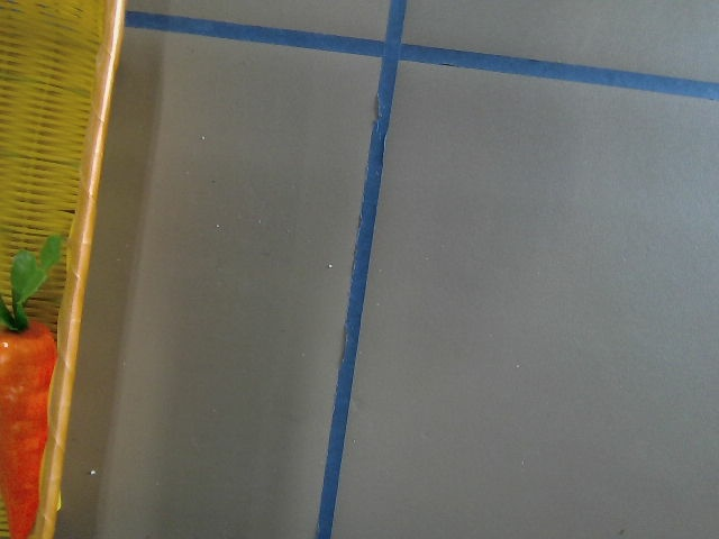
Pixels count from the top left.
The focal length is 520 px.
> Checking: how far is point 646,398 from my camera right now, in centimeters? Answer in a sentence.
From where the picture was taken, point 646,398 is about 33.0 cm away.
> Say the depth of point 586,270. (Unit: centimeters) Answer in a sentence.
The estimated depth of point 586,270 from the camera is 32.6 cm.
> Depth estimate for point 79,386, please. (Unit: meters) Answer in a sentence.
Seen from the camera, point 79,386 lies at a depth of 0.343 m.
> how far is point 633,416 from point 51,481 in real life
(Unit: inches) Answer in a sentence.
From point 51,481 to point 633,416 it is 13.6 in.
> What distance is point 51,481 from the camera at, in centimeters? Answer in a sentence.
The range from the camera to point 51,481 is 28.1 cm.
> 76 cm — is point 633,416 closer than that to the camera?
Yes.
